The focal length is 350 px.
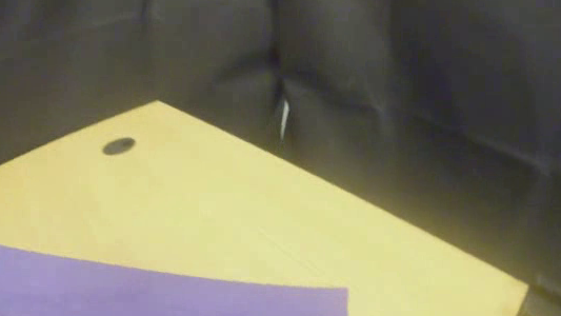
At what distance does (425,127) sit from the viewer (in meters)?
0.42

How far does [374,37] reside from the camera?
378 mm

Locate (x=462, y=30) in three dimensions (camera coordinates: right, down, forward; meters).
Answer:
(0.236, -0.192, 0.362)

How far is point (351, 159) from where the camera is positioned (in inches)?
17.81

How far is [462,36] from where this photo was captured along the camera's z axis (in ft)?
1.20

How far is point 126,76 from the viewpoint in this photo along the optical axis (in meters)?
0.44

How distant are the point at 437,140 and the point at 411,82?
0.10 meters

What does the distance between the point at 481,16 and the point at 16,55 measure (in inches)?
26.80

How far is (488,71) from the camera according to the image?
15.09 inches

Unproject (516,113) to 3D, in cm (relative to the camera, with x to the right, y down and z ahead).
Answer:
(34.3, -8.4, 40.0)

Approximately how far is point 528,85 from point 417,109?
0.19 metres

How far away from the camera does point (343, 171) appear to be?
46.1 centimetres

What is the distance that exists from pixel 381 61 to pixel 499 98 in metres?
0.19

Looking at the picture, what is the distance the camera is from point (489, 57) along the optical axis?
37.5 cm

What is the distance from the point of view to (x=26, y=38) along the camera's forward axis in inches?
15.23

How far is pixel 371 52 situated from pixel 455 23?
126 millimetres

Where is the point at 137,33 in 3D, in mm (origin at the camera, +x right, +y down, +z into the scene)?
(-191, -201, 408)

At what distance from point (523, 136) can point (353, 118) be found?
0.851ft
